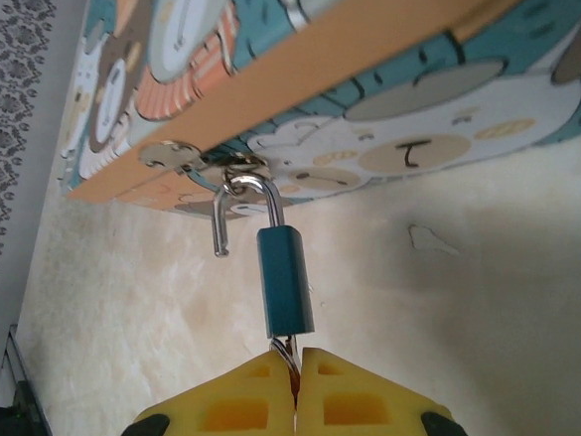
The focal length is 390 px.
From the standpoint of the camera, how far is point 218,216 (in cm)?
11.1

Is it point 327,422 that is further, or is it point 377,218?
point 377,218

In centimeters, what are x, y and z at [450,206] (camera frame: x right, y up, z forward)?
(4.4, 0.3, 10.8)

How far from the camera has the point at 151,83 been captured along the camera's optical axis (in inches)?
3.65

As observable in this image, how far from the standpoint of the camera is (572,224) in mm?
86

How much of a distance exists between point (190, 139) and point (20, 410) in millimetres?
506

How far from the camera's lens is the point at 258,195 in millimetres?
135

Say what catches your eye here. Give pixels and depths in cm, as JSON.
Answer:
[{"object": "key", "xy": [289, 348], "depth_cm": 8.8}, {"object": "hasp", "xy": [175, 157], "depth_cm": 10.1}, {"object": "teal padlock", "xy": [286, 277], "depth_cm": 8.8}, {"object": "LOVE tin", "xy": [388, 111], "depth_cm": 7.8}]

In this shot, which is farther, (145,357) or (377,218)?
(145,357)

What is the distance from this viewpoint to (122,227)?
310mm

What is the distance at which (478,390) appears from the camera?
94mm

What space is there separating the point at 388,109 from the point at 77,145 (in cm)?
11.4

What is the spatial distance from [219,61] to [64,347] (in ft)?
1.338

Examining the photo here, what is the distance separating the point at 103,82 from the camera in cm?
12.9

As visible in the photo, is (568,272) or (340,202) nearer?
(568,272)

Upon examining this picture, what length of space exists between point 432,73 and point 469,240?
0.054 m

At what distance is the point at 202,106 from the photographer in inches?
2.99

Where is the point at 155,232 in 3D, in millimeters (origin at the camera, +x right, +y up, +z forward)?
(-90, -10, 258)
